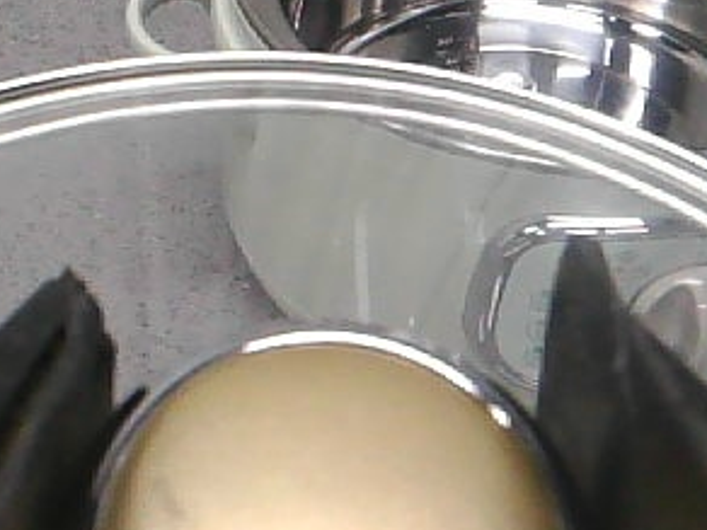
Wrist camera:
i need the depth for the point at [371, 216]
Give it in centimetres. about 35.8 cm
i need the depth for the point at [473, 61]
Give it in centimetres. about 52.1 cm
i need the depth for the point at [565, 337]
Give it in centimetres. about 11.8 cm
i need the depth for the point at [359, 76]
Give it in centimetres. about 22.0 cm
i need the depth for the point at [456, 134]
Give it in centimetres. about 22.5 cm
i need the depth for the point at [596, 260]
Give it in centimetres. about 12.1 cm
